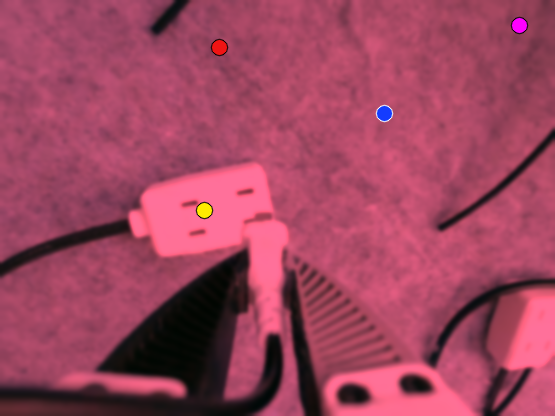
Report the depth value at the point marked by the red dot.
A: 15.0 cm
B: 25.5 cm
A

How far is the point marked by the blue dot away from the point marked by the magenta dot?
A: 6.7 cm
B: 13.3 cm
A

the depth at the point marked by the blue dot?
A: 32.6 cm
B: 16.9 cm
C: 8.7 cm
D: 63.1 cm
B

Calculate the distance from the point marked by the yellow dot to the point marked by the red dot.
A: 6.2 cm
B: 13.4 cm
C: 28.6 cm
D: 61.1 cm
A

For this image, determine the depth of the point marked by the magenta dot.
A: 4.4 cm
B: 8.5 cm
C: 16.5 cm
C

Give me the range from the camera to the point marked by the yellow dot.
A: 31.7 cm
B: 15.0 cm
B

